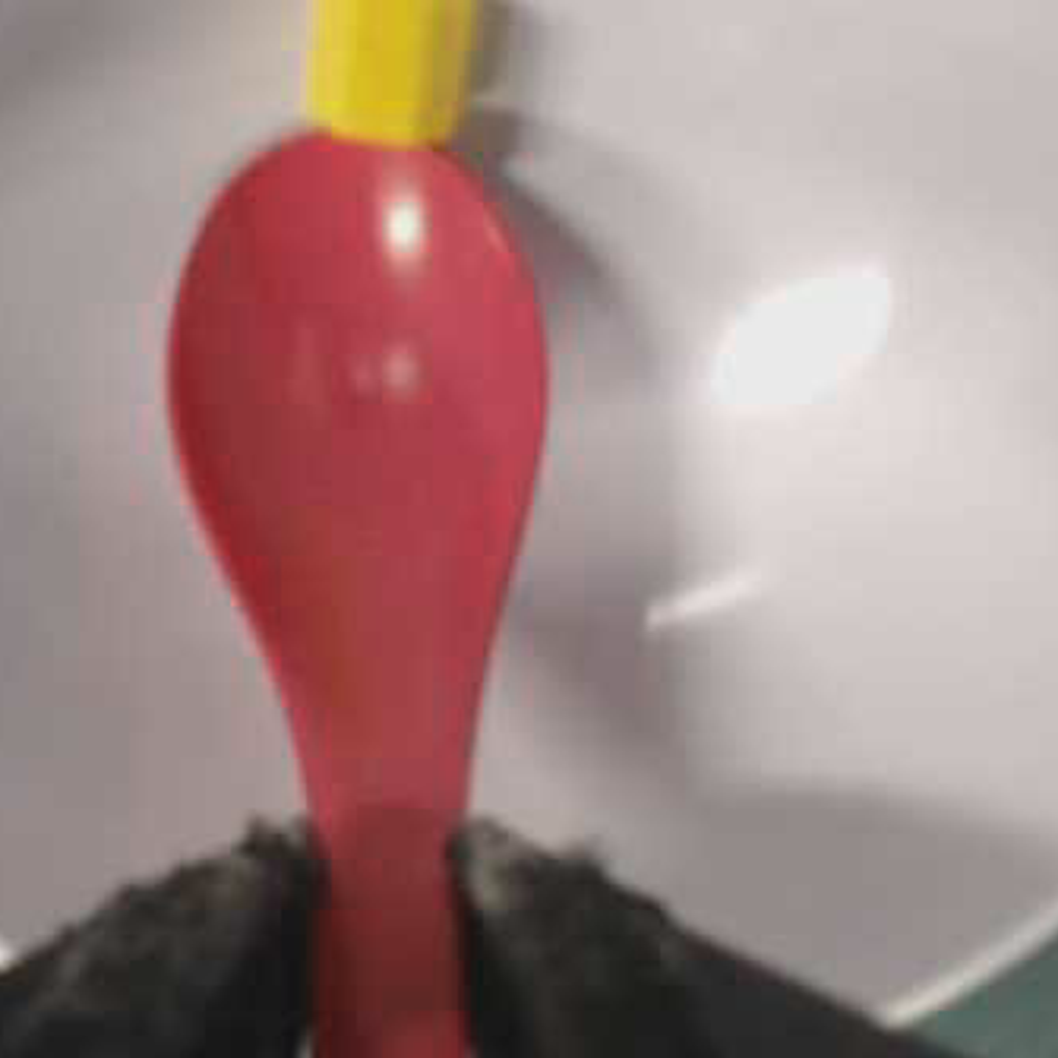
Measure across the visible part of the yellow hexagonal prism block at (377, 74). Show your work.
Physical size ≈ 1.6 cm
Opposite edges: (307, 74), (472, 74)
Apparent size = 472 − 307 = 165 px
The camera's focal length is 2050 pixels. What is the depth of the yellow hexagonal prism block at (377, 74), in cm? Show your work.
Distance = focal length × physical size ÷ apparent size = 2050 × 1.6 ÷ 165 = 19.9 cm
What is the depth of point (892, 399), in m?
0.211
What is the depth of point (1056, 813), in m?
0.181
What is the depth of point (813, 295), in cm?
21.4
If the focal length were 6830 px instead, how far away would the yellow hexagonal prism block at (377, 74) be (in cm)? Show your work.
Distance = focal length × physical size ÷ apparent size = 6830 × 1.6 ÷ 165 = 66.2 cm
